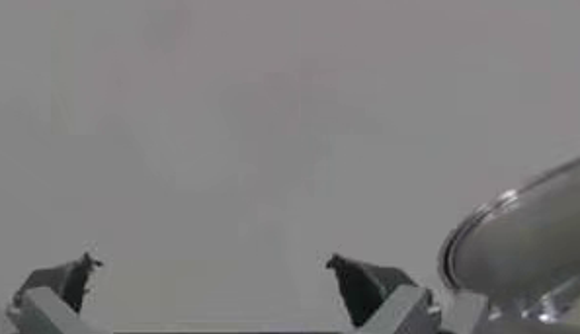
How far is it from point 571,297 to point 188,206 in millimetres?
330

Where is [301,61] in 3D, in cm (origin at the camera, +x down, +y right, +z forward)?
(-9.9, 0.9, 61.0)

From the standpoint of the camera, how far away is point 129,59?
593 mm

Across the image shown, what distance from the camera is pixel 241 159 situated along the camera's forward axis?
2.030 ft

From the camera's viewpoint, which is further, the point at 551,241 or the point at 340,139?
the point at 340,139

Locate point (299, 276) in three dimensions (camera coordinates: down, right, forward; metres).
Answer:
(0.105, 0.006, 0.644)

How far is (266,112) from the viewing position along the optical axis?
2.014 feet

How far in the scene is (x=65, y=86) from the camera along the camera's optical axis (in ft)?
1.936

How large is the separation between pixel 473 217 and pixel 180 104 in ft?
0.958

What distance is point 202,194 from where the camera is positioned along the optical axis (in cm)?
62.0

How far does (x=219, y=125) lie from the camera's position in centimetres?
61.2

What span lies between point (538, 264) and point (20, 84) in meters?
0.459

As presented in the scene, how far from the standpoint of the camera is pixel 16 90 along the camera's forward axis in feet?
1.920

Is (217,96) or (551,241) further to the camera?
(217,96)

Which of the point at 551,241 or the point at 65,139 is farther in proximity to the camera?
the point at 65,139

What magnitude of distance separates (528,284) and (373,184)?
0.218 m

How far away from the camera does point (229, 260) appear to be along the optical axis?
63.4 cm

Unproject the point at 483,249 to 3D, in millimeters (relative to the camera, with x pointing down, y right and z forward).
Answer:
(49, 115, 422)

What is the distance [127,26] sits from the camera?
58.8 cm

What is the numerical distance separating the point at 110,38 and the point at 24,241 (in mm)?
218

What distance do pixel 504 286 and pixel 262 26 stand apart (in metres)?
0.310
